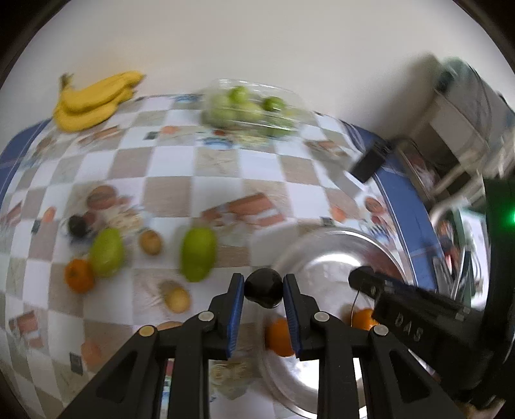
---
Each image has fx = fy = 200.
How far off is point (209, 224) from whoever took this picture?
approx. 0.222 m
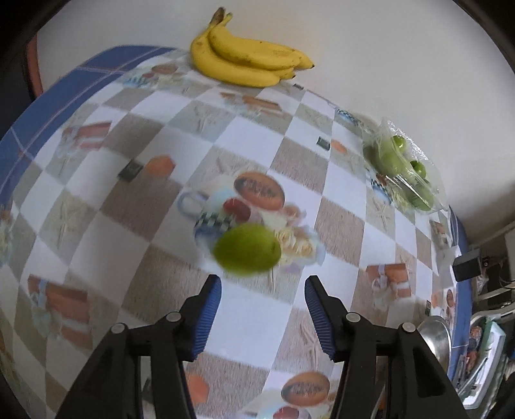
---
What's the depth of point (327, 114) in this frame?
approx. 0.294 m
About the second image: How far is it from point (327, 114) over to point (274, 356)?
approx. 0.357 m
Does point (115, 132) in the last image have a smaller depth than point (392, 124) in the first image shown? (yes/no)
yes
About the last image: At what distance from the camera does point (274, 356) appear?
approx. 0.139 m
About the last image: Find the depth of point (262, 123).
approx. 0.230 m
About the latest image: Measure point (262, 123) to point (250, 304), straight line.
approx. 0.211 m
